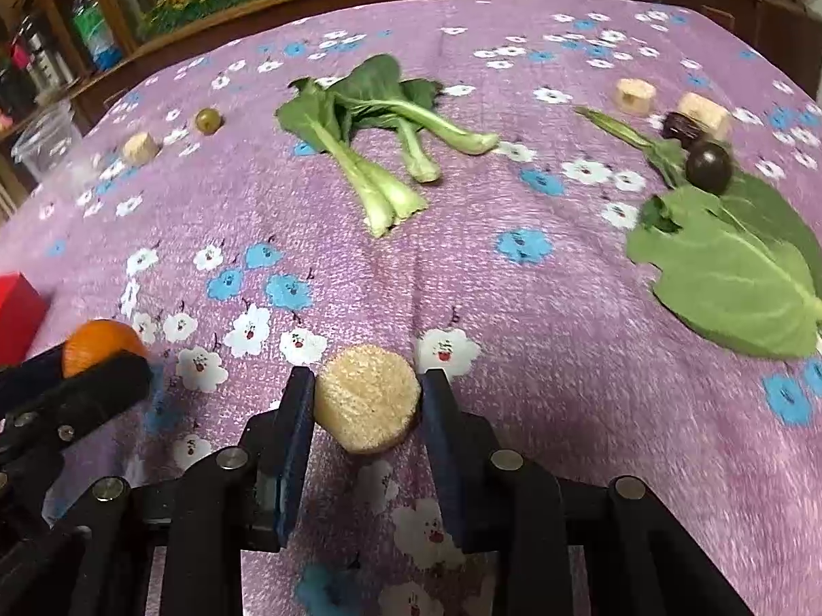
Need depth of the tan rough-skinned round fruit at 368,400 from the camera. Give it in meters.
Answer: Roughly 0.109 m
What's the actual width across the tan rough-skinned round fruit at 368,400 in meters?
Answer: Roughly 0.031 m
